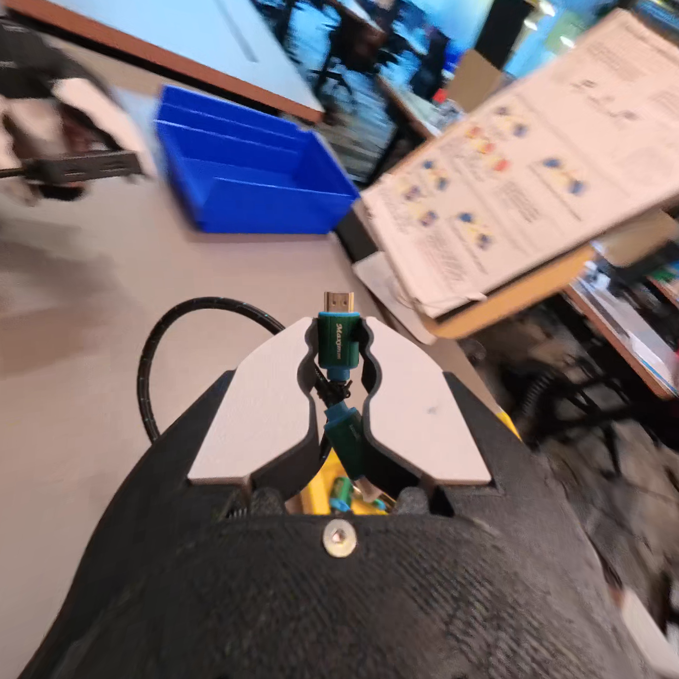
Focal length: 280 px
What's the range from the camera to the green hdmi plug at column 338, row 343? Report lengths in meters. ~0.129 m
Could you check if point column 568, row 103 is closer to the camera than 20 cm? no
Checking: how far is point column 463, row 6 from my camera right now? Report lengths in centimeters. ~451.8 cm
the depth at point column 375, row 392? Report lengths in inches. ~3.4 in
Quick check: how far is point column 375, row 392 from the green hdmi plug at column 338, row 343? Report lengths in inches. ~1.8 in
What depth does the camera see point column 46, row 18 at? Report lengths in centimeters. ~50.6 cm
